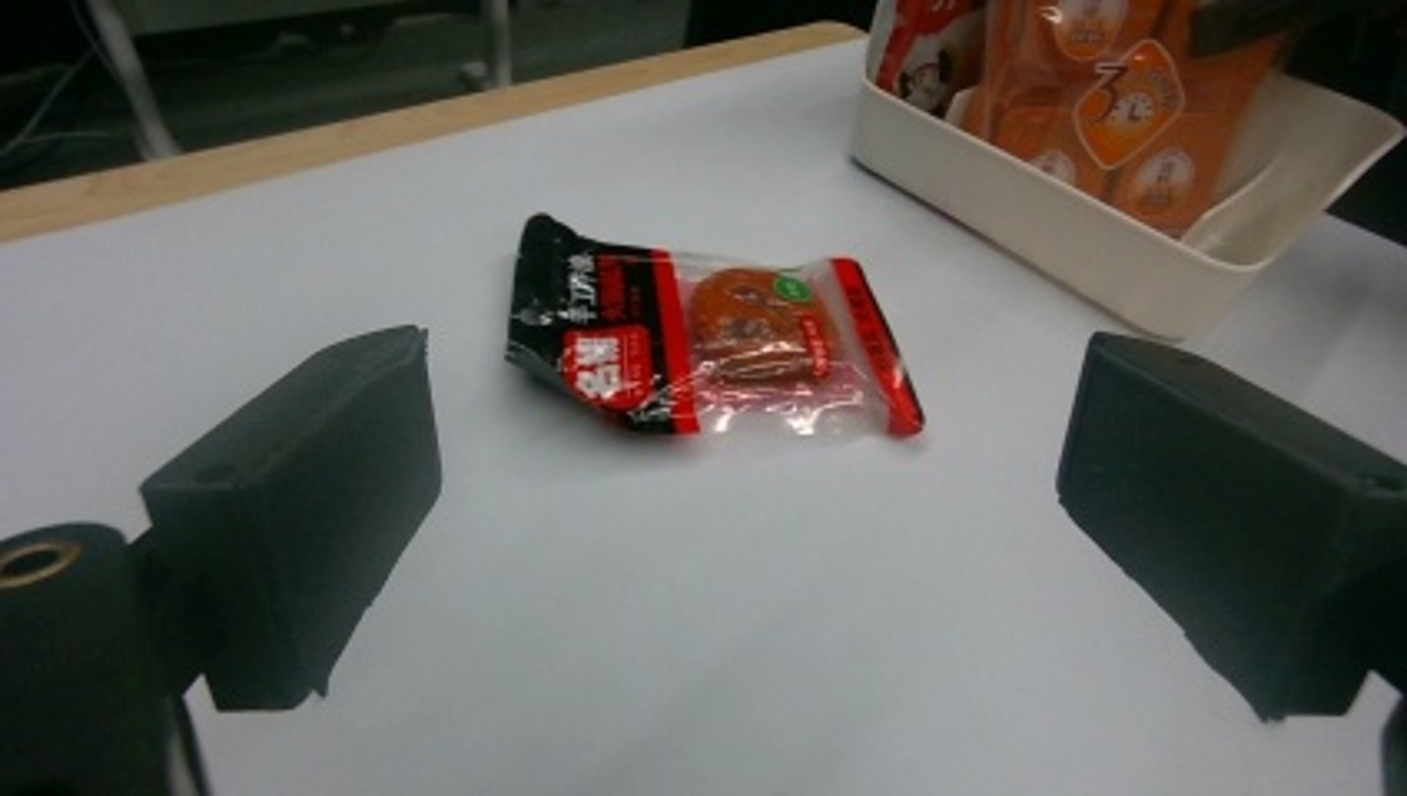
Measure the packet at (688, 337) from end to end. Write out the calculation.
True size ≈ 15.5 cm
Edge pixels: (512, 312), (903, 368)
Apparent size = √((903 − 512)² + (368 − 312)²) = 395 px
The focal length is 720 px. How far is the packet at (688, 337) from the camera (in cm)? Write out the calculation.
Depth = focal length × true size ÷ apparent size = 720 × 15.5 ÷ 395 = 28.3 cm
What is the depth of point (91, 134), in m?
1.445
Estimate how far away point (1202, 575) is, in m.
0.074
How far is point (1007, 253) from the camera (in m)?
0.386
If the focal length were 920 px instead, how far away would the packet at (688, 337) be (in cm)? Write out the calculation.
Depth = focal length × true size ÷ apparent size = 920 × 15.5 ÷ 395 = 36.1 cm
